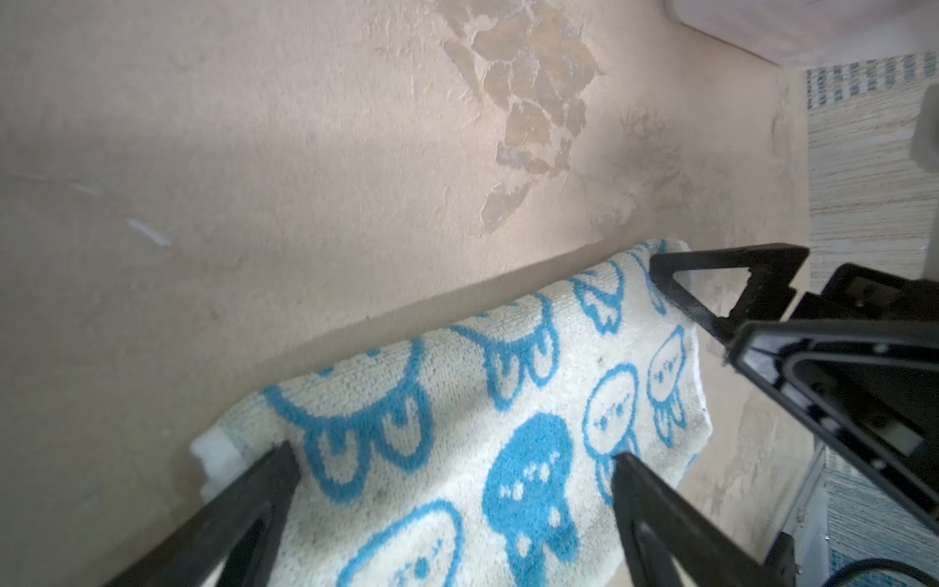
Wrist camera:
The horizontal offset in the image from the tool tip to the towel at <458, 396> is 0.003 m to the right.
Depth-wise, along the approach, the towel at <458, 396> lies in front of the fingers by 0.026 m.
